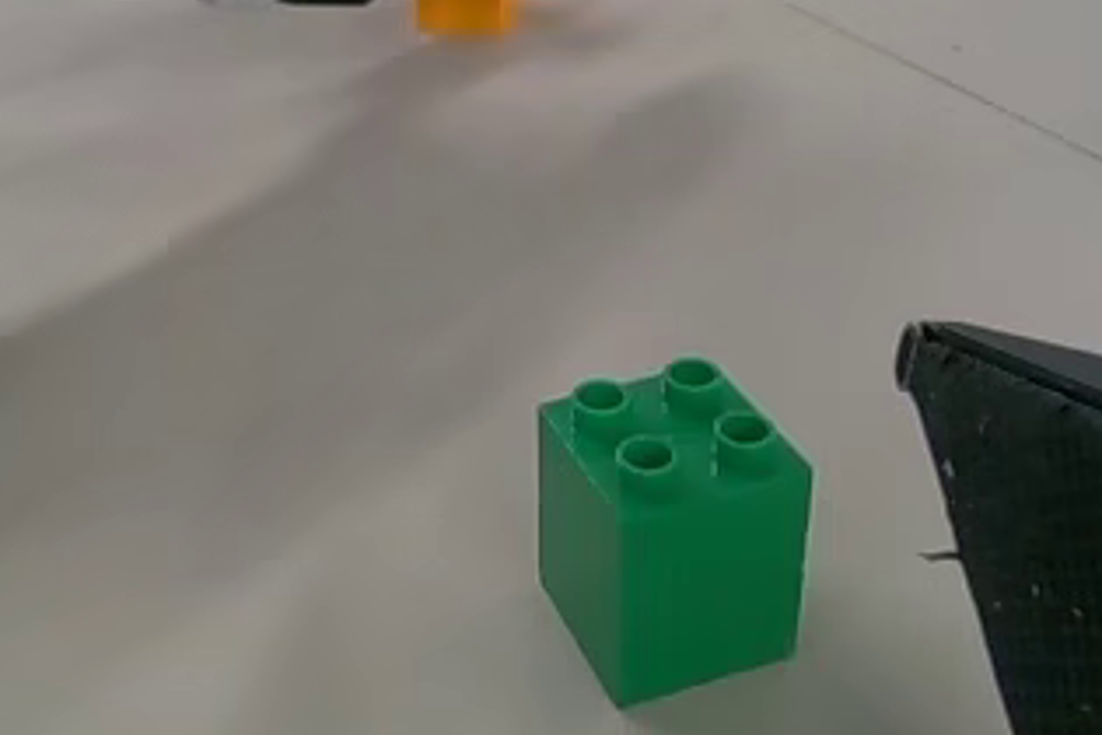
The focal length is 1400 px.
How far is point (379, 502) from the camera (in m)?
0.26
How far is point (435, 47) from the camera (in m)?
0.46
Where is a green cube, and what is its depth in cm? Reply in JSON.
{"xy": [676, 491], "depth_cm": 19.8}
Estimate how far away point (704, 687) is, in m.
0.21
